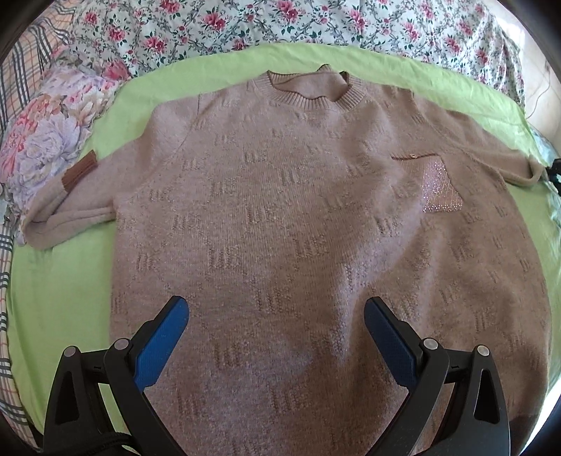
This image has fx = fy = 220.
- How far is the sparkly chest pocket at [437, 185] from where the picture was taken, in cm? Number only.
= 18.1
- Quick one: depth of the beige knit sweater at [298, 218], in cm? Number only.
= 16.9
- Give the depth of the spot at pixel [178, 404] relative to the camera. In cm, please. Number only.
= 9.8
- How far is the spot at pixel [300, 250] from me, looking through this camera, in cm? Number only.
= 15.5
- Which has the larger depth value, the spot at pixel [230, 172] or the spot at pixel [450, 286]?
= spot at pixel [230, 172]
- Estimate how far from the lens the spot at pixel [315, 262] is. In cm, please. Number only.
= 14.9
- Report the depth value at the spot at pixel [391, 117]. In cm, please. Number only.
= 23.4
